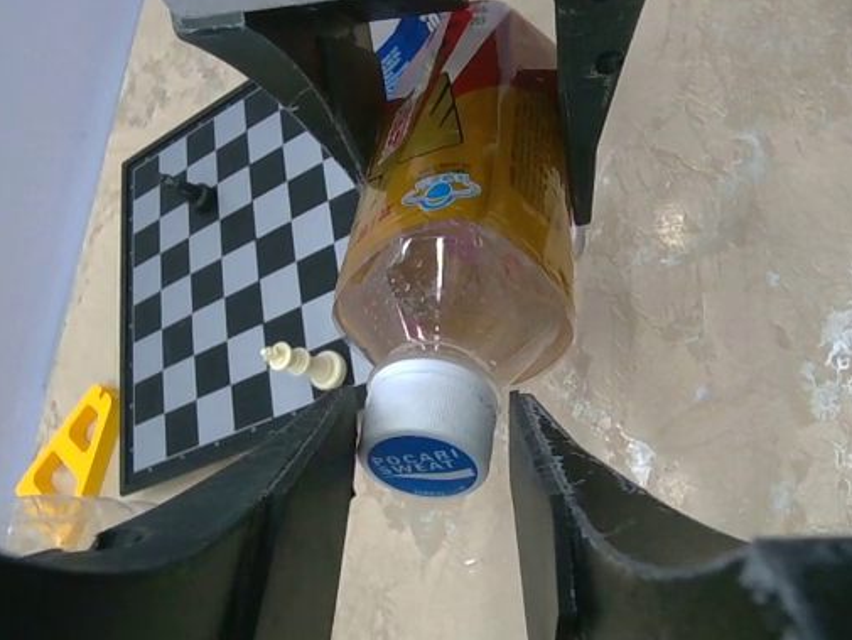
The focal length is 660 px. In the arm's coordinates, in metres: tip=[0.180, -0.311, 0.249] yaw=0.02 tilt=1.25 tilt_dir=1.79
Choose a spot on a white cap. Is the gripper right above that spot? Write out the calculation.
White cap: at (431, 409)
Spot straight below the gripper: (429, 406)
Offset right in the image ≈ 0.005 m
Offset up in the image ≈ -0.002 m
Image right, in the arm's axes = (cos(yaw), sin(yaw)) = (cos(0.02), sin(0.02)) = (1.000, 0.020)
Image up, in the arm's axes = (-sin(yaw), cos(yaw)) = (-0.020, 1.000)
Move = offset right × image right + offset up × image up = 0.005 × (1.000, 0.020) + (-0.002) × (-0.020, 1.000) = (0.005, -0.002) m
New position = tip + move = (0.180, -0.311) + (0.005, -0.002) = (0.185, -0.313) m
Distance to move = √(0.005² + (-0.002)²) = 0.005 m
Lined up (within 0.02 m)? 0.005 < 0.02, so yes
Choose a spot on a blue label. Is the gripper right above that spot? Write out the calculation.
Blue label: at (415, 465)
Spot straight below the gripper: (429, 406)
Offset right in the image ≈ -0.002 m
Offset up in the image ≈ -0.013 m
Image right, in the arm's axes = (cos(yaw), sin(yaw)) = (cos(0.02), sin(0.02)) = (1.000, 0.020)
Image up, in the arm's axes = (-sin(yaw), cos(yaw)) = (-0.020, 1.000)
Move = offset right × image right + offset up × image up = -0.002 × (1.000, 0.020) + (-0.013) × (-0.020, 1.000) = (-0.002, -0.013) m
New position = tip + move = (0.180, -0.311) + (-0.002, -0.013) = (0.178, -0.324) m
Distance to move = √((-0.002)² + (-0.013)²) = 0.013 m
Lined up (within 0.02 m)? 0.013 < 0.02, so yes
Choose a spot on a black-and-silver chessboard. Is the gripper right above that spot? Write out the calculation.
Black-and-silver chessboard: at (231, 279)
Spot straight below the gripper: (429, 406)
Offset right in the image ≈ -0.308 m
Offset up in the image ≈ 0.160 m
Image right, in the arm's axes = (cos(yaw), sin(yaw)) = (cos(0.02), sin(0.02)) = (1.000, 0.020)
Image up, in the arm's axes = (-sin(yaw), cos(yaw)) = (-0.020, 1.000)
Move = offset right × image right + offset up × image up = -0.308 × (1.000, 0.020) + 0.160 × (-0.020, 1.000) = (-0.311, 0.154) m
New position = tip + move = (0.180, -0.311) + (-0.311, 0.154) = (-0.131, -0.157) m
Distance to move = √((-0.311)² + 0.154²) = 0.347 m
Lined up (within 0.02 m)? 0.347 ≥ 0.02, so no
